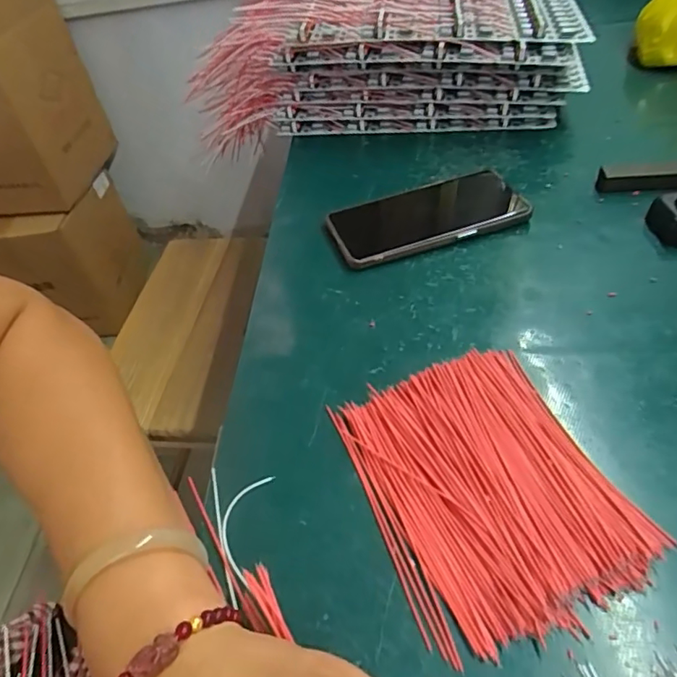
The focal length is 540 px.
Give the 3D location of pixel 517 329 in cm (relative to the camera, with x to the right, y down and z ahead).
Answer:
(12.4, -0.6, 37.4)

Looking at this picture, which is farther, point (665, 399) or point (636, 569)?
point (665, 399)

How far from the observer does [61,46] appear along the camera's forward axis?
3.858ft

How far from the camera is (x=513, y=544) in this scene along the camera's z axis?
0.865 feet

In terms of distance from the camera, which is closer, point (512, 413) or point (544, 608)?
point (544, 608)

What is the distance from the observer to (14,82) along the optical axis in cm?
111.7

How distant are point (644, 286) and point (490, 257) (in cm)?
11.1

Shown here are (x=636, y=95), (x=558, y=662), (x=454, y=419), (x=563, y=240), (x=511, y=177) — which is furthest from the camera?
(x=636, y=95)

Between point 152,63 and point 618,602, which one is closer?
point 618,602

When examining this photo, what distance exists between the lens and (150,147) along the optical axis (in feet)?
4.825

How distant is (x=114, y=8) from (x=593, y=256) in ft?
3.993

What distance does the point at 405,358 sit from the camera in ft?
1.203

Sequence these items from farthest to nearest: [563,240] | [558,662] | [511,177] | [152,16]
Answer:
[152,16]
[511,177]
[563,240]
[558,662]

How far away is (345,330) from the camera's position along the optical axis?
38.6 cm

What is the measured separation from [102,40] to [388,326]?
1.249 m

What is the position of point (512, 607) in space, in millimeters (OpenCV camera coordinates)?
(81, 125, 249)

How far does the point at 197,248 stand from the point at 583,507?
0.663 meters

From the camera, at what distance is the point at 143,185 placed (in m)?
1.553

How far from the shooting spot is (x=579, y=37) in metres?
0.511

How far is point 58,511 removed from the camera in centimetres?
25.1

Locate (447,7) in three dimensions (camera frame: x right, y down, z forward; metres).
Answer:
(0.109, -0.332, 0.538)

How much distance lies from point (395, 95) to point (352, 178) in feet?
0.370

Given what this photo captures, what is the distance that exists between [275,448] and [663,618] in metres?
0.210
